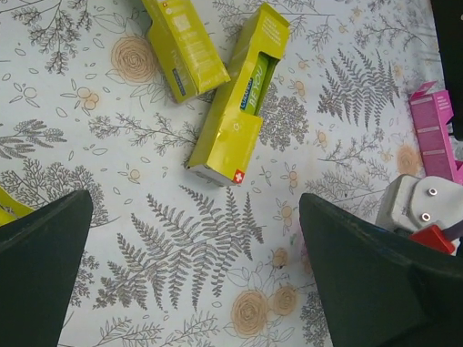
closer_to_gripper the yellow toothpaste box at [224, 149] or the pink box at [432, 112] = the yellow toothpaste box
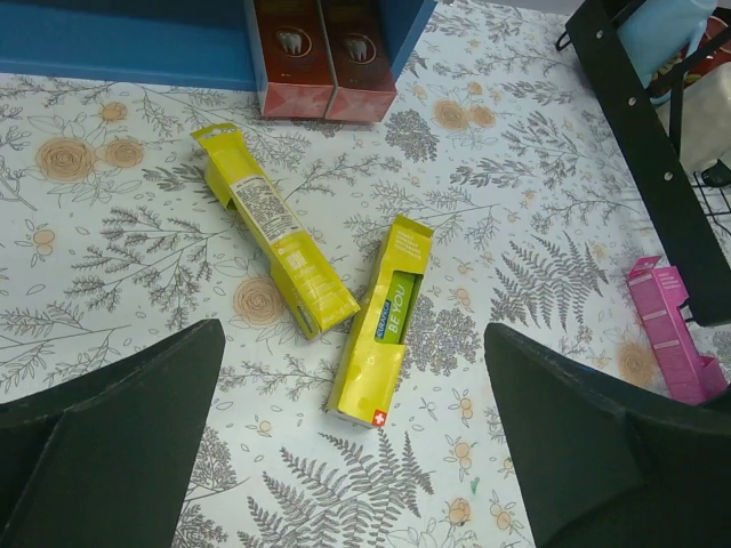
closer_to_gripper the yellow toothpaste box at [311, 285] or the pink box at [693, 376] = the yellow toothpaste box
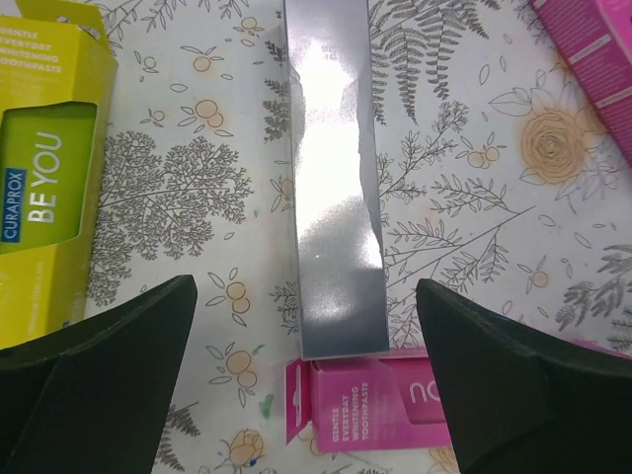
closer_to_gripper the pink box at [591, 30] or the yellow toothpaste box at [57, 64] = the yellow toothpaste box
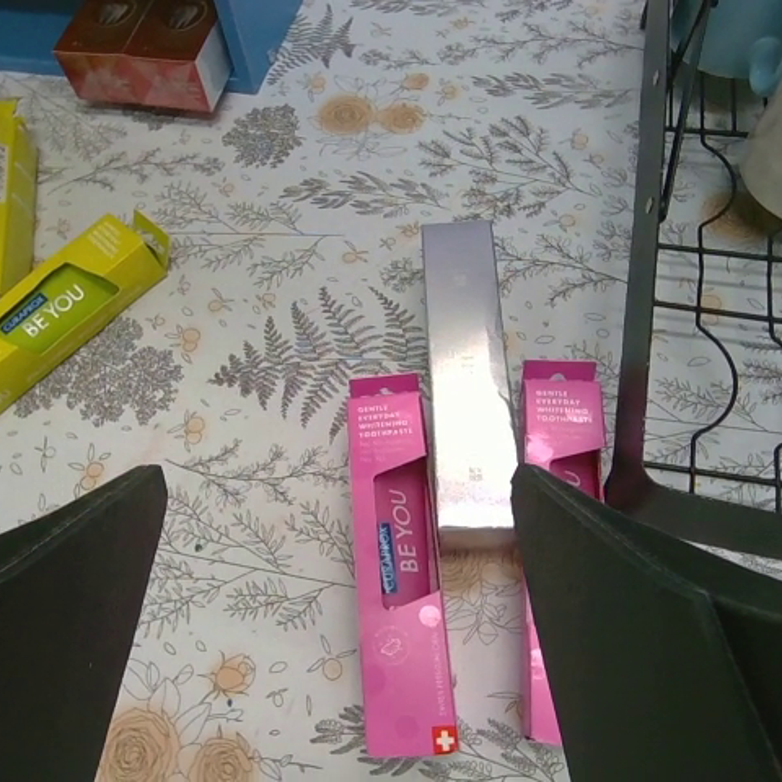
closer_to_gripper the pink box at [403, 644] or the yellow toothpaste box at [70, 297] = the pink box
